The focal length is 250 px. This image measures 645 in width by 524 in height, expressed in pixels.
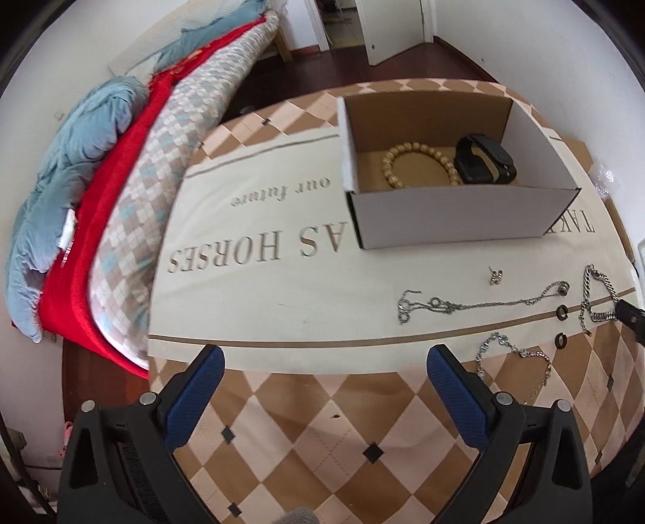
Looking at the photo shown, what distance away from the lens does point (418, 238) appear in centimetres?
17.6

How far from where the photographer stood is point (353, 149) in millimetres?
185

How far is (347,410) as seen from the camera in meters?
0.155

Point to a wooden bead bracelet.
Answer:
(419, 163)

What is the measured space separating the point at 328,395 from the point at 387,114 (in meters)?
0.243

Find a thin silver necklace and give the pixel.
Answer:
[454,307]

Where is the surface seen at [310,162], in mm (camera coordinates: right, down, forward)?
(-15, -120, 248)

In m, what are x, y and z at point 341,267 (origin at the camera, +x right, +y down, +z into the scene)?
(0.014, -0.005, 0.196)

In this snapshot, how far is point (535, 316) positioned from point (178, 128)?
63.8 centimetres

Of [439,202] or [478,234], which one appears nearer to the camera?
[439,202]

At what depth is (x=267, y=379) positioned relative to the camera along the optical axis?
0.176 meters

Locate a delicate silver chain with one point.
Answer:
(523, 352)

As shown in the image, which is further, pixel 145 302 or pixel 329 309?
pixel 145 302

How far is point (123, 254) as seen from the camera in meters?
0.280

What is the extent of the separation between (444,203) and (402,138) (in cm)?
12.3

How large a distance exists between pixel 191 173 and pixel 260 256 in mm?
210

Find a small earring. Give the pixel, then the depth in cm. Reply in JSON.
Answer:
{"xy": [495, 276], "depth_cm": 16.1}

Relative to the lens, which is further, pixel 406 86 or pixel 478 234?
pixel 406 86

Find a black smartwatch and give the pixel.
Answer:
(486, 159)

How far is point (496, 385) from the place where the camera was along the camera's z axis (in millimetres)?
134

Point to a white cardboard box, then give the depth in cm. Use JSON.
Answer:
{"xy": [464, 213], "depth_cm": 14.3}

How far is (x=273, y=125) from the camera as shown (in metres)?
0.295

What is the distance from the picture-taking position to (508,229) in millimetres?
154
